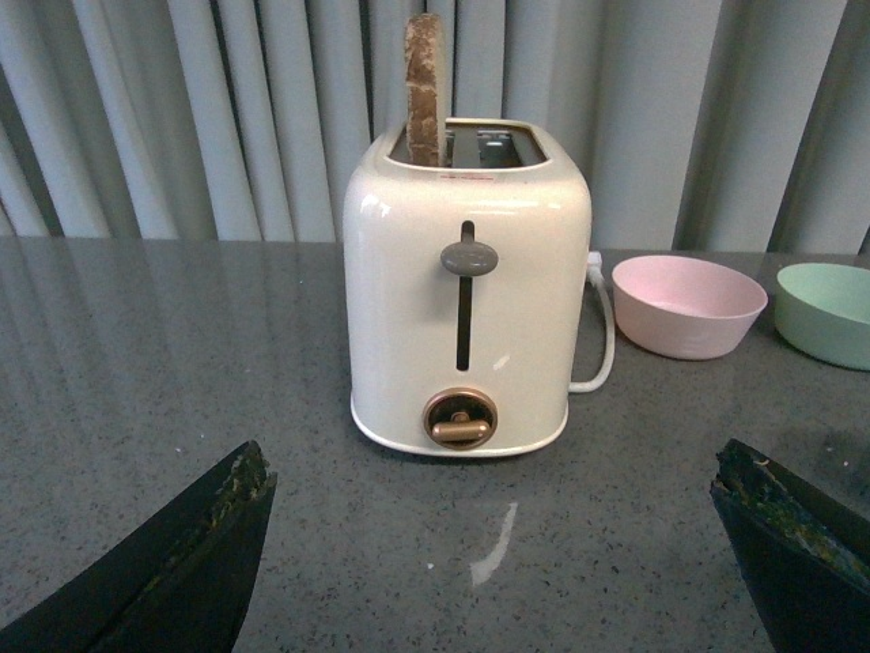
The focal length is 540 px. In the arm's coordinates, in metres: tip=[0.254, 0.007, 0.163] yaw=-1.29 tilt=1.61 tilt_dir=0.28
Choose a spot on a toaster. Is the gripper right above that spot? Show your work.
Toaster: pixel (462, 313)
Spot straight below the gripper: below the picture
Offset right in the picture: about 0.007 m
Offset up in the picture: about 0.149 m
Picture right, in the arm's axes = (cos(yaw), sin(yaw)) = (cos(-1.29), sin(-1.29)) = (0.277, -0.961)
Picture up, in the arm's axes = (-sin(yaw), cos(yaw)) = (0.961, 0.277)
Move = offset right * picture right + offset up * picture up = 0.007 * (0.277, -0.961) + 0.149 * (0.961, 0.277) = (0.145, 0.035) m
Goal = tip + move = (0.254, 0.007) + (0.145, 0.035) = (0.399, 0.042) m
Distance to move = sqrt(0.145^2 + 0.035^2) = 0.149 m
Lined up (within 0.02 m)? 0.149 >= 0.02, so no
